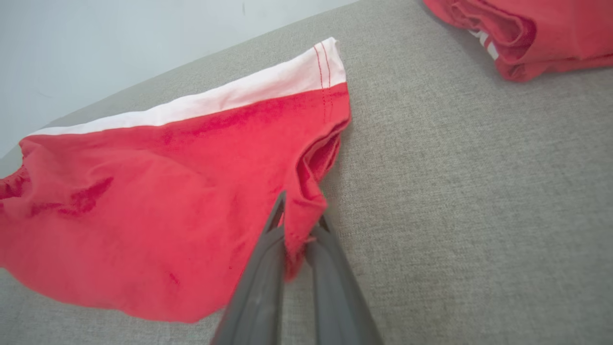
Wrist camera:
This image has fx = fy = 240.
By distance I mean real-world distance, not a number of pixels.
The estimated distance from the point at (146,182) to the point at (374,155) is 16.2 cm.
Checking the point at (174,162) against the point at (374,155), the one with less depth is the point at (374,155).
The Euclidean distance from the point at (53,75) to the point at (174,162) measures 64.4 cm.
For the point at (246,151) versus the point at (53,75), closer to the camera is the point at (246,151).
The estimated depth of the point at (389,287) from the camera is 10.7 cm.
The point at (146,182) is at a depth of 17.2 cm.
The camera is separated from the point at (426,216) by 11.6 cm.
distance from the point at (426,216) to the point at (246,151) is roughly 12.3 cm
